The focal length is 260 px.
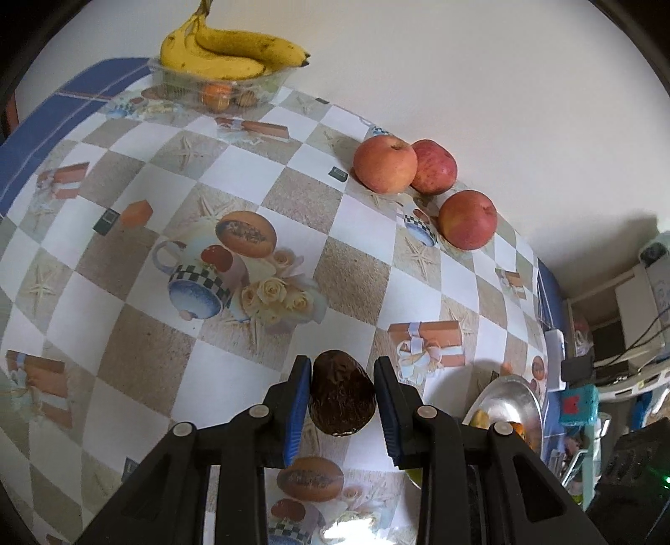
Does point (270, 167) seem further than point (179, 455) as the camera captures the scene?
Yes

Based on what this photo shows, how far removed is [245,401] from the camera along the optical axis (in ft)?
0.53

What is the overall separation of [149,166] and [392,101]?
1.102ft

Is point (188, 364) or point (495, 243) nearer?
point (188, 364)

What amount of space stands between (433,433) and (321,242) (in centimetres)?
18.7

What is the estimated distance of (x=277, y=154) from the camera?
0.24 m

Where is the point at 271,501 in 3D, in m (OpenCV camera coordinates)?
(-0.050, 0.152, 0.139)

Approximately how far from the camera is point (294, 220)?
221 millimetres

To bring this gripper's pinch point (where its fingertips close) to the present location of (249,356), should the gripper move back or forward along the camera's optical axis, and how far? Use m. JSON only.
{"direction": "forward", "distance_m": 0.043}

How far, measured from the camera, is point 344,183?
26.4cm

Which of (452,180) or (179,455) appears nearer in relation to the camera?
(179,455)

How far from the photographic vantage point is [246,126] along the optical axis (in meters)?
0.24

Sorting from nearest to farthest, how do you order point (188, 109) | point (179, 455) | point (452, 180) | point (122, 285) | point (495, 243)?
point (179, 455) → point (122, 285) → point (188, 109) → point (452, 180) → point (495, 243)

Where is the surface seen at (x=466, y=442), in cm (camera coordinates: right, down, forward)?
(4.1, 4.7, 6.5)

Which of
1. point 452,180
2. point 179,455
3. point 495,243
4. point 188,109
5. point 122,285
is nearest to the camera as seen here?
point 179,455

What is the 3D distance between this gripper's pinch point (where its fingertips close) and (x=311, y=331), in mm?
73

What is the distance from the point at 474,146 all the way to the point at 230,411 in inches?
18.40

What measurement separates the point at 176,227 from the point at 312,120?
237 millimetres

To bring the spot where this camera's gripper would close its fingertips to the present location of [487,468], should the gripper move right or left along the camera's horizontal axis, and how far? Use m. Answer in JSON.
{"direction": "right", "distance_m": 0.046}

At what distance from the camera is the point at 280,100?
0.936 ft

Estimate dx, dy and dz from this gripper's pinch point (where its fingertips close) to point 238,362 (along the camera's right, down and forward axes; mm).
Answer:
(-71, 14, 39)

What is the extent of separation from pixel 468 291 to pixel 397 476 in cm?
22.1

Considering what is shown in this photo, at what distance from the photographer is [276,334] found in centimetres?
18.8

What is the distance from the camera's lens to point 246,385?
16.6 cm

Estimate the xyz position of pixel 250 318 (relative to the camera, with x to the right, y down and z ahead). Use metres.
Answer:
(-0.066, 0.018, 0.183)

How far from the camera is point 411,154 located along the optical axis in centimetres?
24.6

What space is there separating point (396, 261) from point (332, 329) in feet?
0.32
